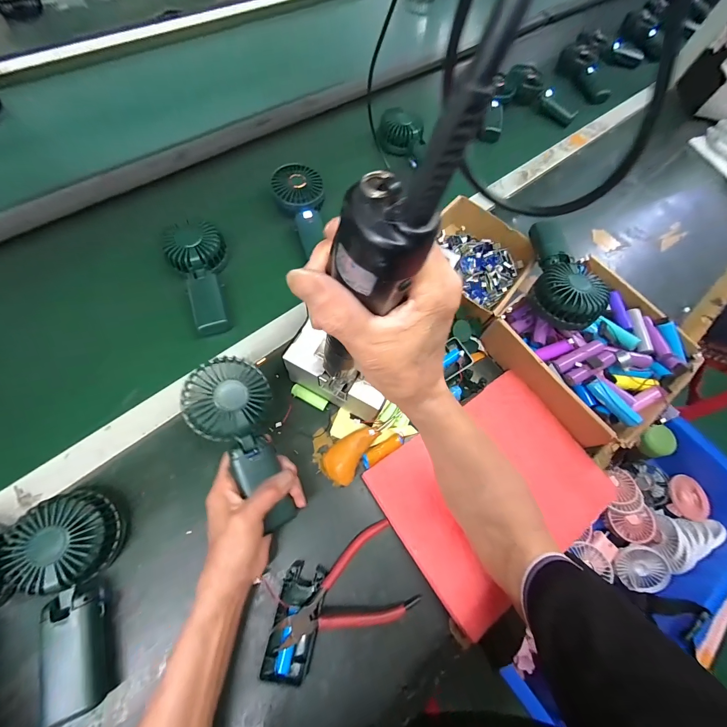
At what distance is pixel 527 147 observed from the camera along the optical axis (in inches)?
26.11

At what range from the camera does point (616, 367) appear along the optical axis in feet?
1.355

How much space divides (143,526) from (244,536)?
0.160 m

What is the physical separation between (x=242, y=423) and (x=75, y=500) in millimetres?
178

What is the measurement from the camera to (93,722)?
290mm

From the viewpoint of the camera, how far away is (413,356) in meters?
0.180

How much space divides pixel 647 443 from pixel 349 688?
695mm

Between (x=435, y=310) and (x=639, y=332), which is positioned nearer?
(x=435, y=310)

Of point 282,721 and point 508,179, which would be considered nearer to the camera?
point 282,721

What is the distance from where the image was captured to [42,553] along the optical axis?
11.40 inches

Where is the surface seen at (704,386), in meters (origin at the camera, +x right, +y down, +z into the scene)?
(1.107, 0.076, 1.036)

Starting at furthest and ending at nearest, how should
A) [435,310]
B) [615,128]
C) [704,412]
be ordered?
[704,412] > [615,128] > [435,310]

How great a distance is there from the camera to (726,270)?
22.19 inches

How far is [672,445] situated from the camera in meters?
0.618

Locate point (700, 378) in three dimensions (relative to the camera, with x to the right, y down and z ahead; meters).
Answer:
(1.087, 0.048, 1.029)

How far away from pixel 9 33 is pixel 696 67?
148.5 cm

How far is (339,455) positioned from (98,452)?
10.72 inches

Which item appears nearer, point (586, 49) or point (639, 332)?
point (639, 332)

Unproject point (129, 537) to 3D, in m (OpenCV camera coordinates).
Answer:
(-0.252, 0.187, 0.343)

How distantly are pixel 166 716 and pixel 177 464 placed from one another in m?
0.213

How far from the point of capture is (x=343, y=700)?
315 millimetres

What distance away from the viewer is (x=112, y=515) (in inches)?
12.84

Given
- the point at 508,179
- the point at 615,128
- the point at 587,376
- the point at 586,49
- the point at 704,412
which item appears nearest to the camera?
the point at 587,376
